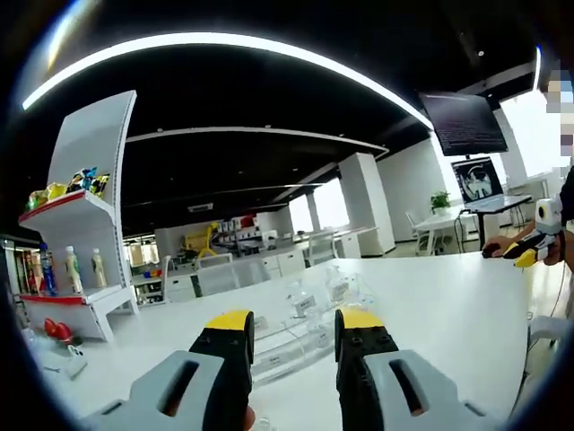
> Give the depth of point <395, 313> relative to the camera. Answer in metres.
Point <395, 313> sits about 0.392 m away.
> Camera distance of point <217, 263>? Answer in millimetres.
Approximately 2097 mm.
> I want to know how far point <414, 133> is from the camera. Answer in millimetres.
Somewhere near 3652 mm.
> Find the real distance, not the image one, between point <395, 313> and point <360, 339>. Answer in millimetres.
approx 445 mm
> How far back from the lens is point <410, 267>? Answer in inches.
Roughly 27.8 in.
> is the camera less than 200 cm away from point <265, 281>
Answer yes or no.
yes
